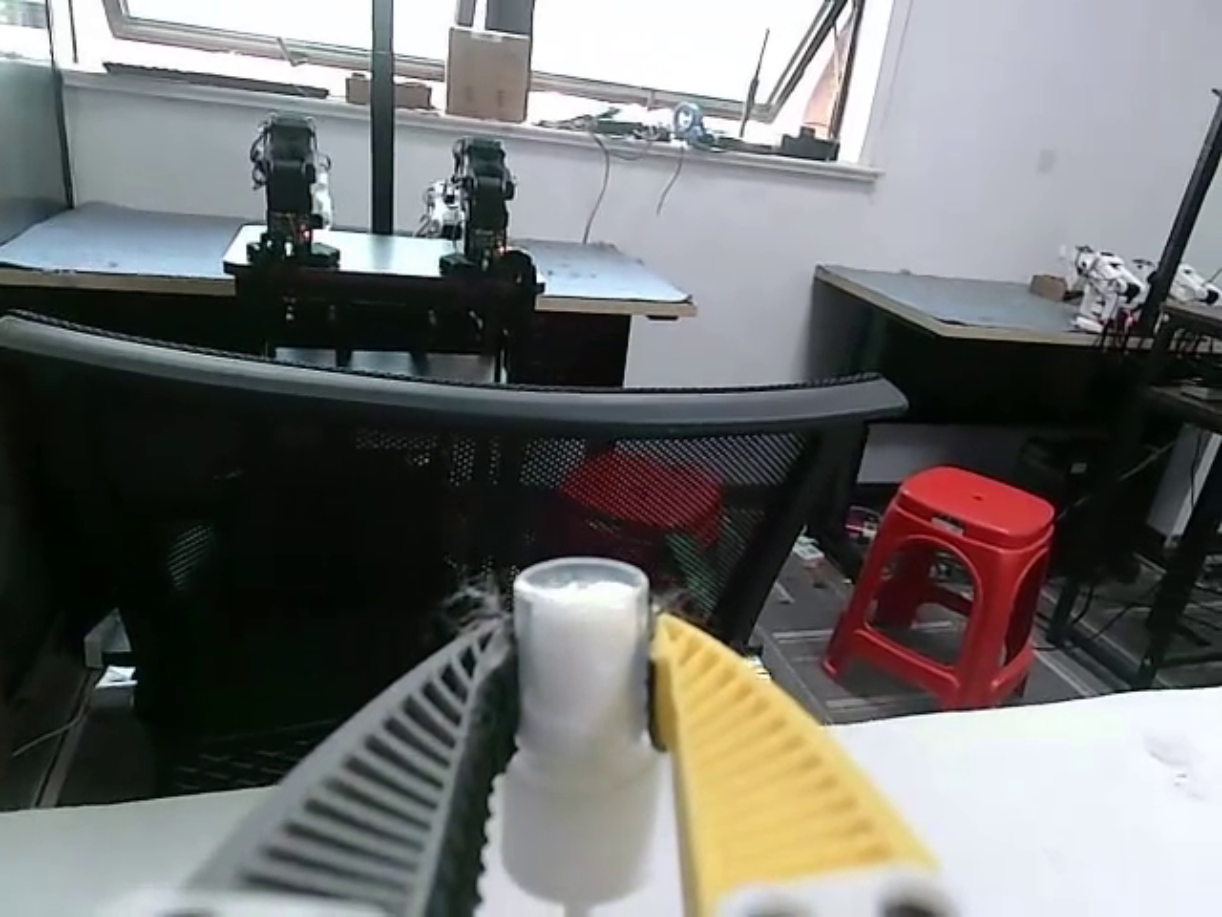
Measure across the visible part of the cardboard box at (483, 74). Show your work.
Real size ≈ 14.9 cm
Edges: (448, 71), (528, 78)
Apparent size = sqrt((528 - 448)^2 + (78 - 71)^2) = 80 px
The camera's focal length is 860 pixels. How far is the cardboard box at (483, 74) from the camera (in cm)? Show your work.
Depth = focal length * real size / apparent size = 860 * 14.9 / 80 = 160.2 cm
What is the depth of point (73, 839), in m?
0.35
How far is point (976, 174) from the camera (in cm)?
194.8
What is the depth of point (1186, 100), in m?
1.96
